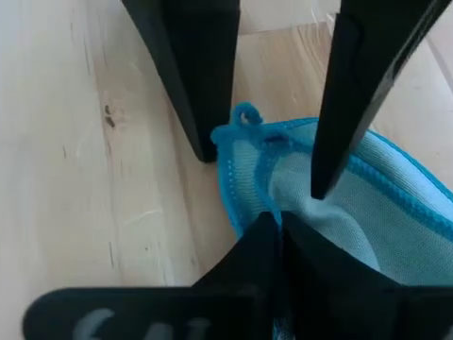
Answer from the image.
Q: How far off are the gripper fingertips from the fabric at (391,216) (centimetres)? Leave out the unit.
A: 4.4
